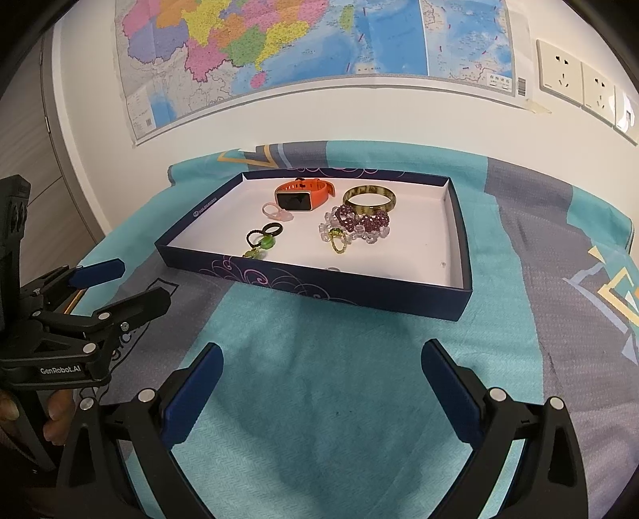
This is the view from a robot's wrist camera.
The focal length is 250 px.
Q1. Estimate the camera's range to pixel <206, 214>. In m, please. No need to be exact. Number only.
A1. 0.29

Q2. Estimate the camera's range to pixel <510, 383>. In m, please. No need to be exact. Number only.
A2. 0.11

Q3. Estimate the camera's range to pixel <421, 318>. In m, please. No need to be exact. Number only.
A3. 0.16

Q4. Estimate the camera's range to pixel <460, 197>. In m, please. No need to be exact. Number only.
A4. 0.27

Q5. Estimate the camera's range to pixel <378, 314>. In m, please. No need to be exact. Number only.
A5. 0.16

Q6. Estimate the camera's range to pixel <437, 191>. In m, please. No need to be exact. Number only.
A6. 0.26

